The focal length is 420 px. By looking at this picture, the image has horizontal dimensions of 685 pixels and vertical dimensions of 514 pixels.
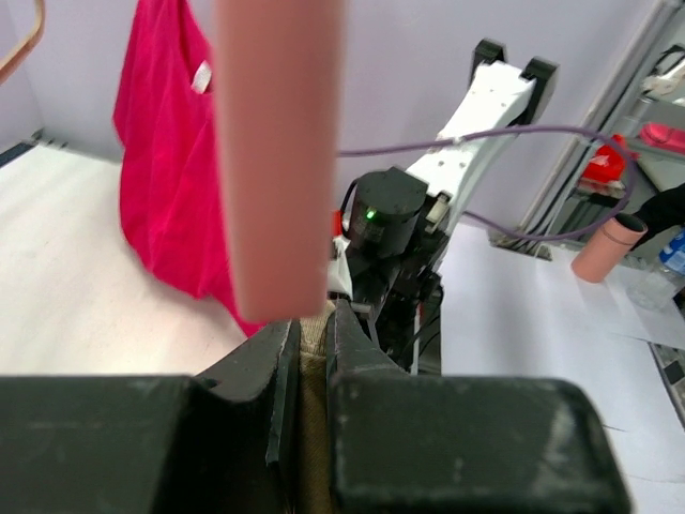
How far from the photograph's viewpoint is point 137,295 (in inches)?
24.05

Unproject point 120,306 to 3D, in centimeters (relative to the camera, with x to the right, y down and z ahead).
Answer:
(-30.2, 6.4, 59.0)

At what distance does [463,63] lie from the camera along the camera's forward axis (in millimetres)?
683

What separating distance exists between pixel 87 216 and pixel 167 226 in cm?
26.6

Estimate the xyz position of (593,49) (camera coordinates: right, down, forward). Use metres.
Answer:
(0.398, -0.325, 0.638)

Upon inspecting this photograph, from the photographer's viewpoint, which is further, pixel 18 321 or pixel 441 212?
pixel 18 321

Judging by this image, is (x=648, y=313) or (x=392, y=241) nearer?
(x=392, y=241)

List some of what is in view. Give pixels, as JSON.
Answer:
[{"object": "hanger", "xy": [278, 161]}, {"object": "t-shirt", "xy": [314, 359]}]

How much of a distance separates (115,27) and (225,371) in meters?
0.88

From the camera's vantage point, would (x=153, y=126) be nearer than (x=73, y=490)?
No

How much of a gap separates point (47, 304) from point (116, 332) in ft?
0.35

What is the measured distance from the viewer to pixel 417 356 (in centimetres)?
62.4

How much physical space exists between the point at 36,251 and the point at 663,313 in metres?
1.10

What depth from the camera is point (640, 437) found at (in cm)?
58.7

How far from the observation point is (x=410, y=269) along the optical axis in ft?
1.45

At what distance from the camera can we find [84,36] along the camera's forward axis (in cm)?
76.2

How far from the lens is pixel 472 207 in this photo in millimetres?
850

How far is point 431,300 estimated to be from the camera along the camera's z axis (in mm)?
703
